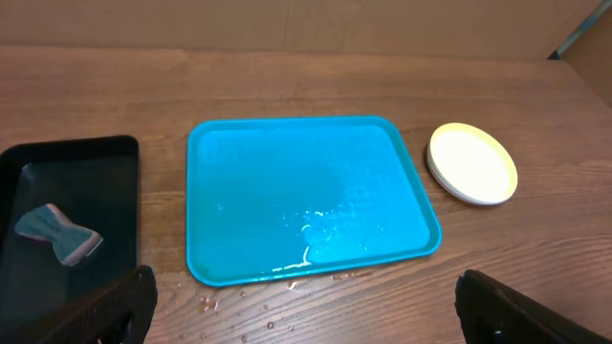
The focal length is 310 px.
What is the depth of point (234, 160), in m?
0.555
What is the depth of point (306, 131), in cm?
61.8
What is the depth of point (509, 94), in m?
0.806
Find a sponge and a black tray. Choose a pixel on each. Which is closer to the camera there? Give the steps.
Sponge: at (57, 237), depth: about 41.2 cm
Black tray: at (91, 182), depth: about 48.7 cm
Depths: 41.2 < 48.7
Closer: sponge
